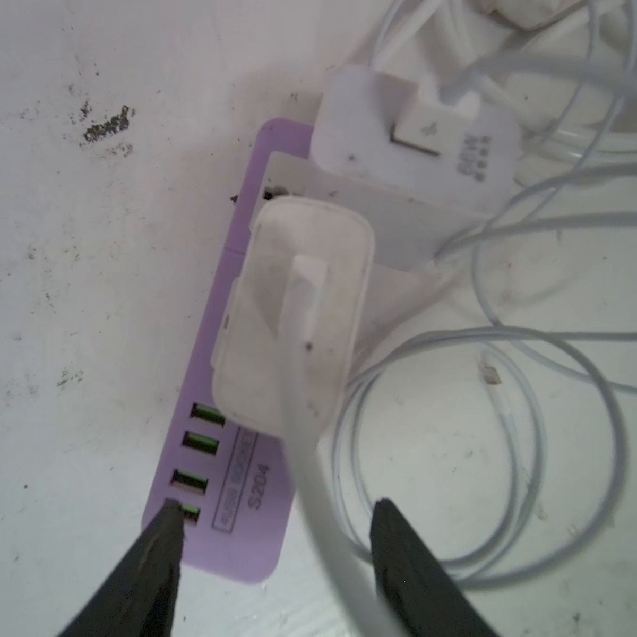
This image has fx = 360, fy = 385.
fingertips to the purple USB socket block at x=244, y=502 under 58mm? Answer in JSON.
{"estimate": true}
